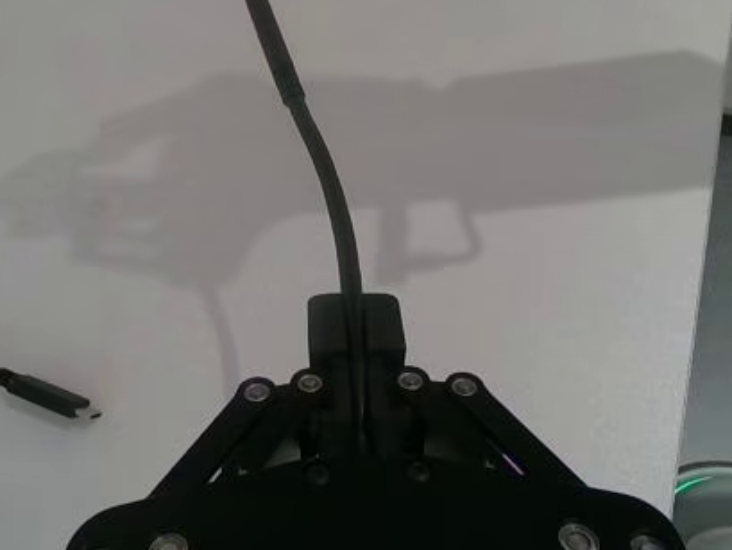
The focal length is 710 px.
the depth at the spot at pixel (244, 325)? 26.9 centimeters
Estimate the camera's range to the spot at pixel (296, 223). 28.5 centimeters
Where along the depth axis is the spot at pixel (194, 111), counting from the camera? 31.3 centimeters
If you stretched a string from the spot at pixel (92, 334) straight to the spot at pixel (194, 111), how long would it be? 11.0 centimeters
